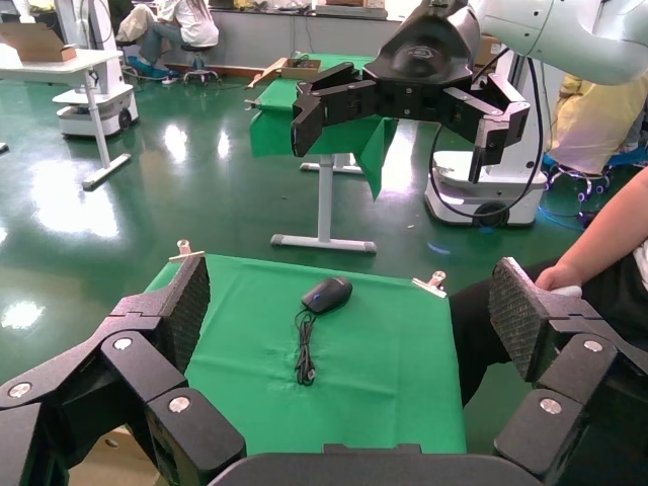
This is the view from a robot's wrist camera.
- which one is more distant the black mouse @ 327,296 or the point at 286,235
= point at 286,235
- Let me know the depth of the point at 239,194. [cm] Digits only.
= 273.8
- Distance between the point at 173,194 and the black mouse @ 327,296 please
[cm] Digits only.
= 213.4
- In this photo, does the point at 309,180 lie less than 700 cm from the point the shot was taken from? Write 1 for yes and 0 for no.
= 1
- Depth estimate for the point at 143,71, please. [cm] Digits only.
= 513.5
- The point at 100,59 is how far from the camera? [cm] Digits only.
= 263.4
